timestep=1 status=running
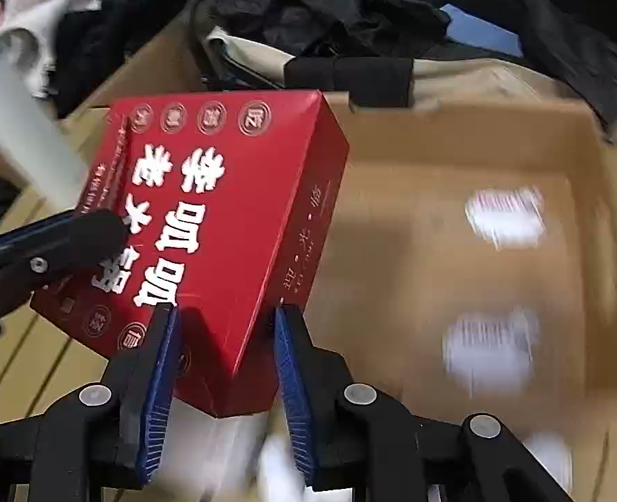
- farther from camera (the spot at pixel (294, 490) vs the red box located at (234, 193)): the spot at pixel (294, 490)
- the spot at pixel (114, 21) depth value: 0.506 metres
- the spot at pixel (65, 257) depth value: 0.119 metres
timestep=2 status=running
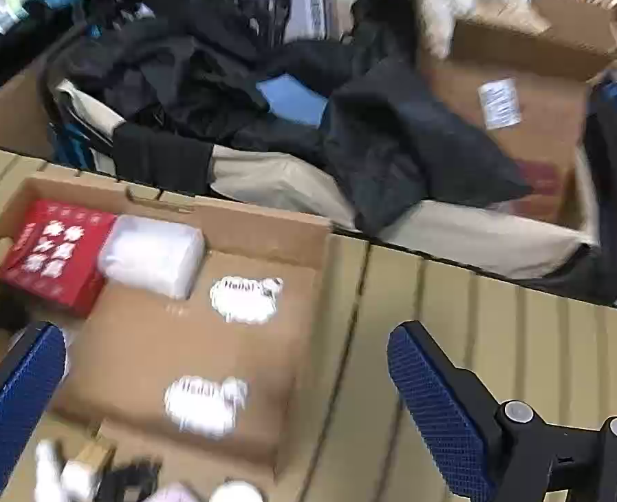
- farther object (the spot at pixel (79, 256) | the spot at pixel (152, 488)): the spot at pixel (79, 256)
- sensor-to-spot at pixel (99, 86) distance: 0.509 metres
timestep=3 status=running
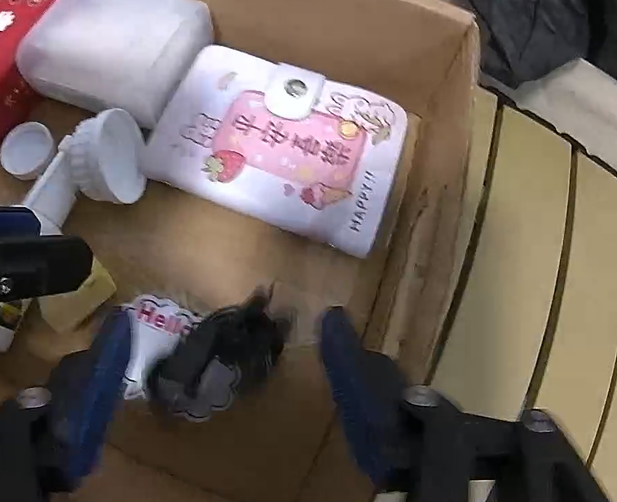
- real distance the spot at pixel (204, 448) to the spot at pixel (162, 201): 0.106 metres
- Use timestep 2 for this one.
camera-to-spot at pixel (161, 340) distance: 0.345 metres
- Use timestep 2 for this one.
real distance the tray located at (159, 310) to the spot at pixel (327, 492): 0.215 metres
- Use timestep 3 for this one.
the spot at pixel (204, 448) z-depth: 0.148 metres
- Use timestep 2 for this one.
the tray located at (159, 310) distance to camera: 0.361 metres
